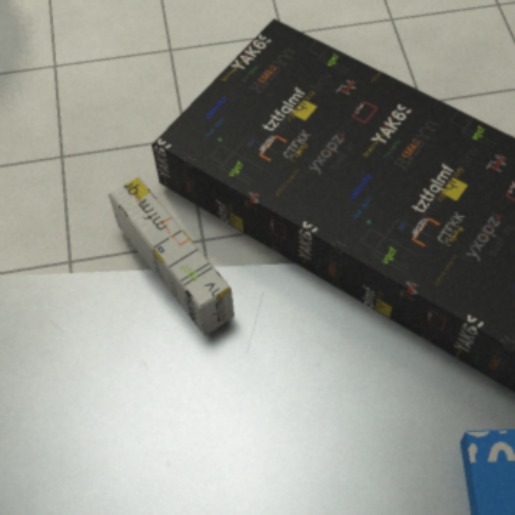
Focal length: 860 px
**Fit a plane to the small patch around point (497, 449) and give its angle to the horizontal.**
about 0°

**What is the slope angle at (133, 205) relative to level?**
about 0°

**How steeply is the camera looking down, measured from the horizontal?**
about 59°

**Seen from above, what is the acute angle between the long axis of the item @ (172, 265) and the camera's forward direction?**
about 34°

